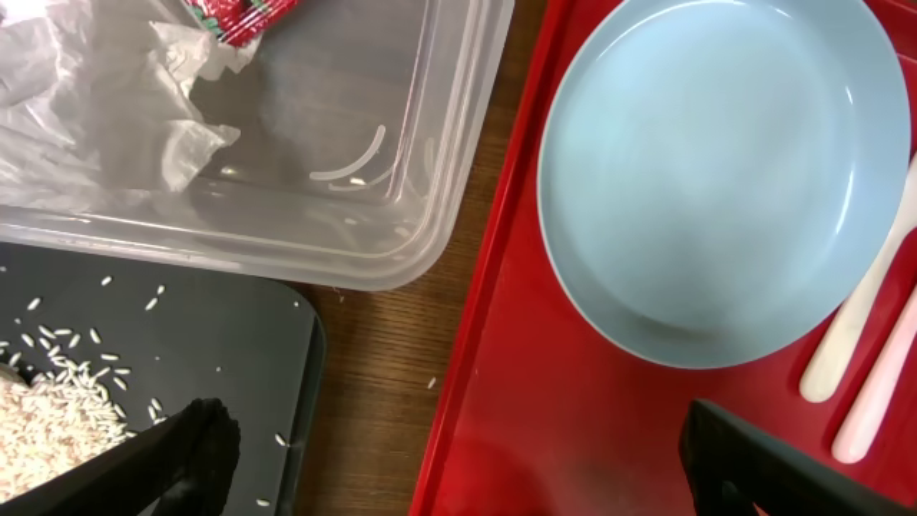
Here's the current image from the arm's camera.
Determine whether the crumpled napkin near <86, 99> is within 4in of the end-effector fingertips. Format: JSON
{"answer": false}
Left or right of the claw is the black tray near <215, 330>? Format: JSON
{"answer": "left"}
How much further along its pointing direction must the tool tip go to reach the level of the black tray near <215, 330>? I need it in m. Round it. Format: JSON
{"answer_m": 0.10}
